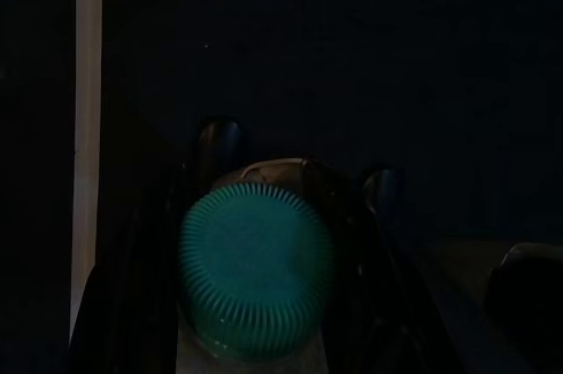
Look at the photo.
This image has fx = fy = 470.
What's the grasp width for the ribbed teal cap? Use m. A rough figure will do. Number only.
0.03
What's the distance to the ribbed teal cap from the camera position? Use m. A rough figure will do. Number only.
0.08
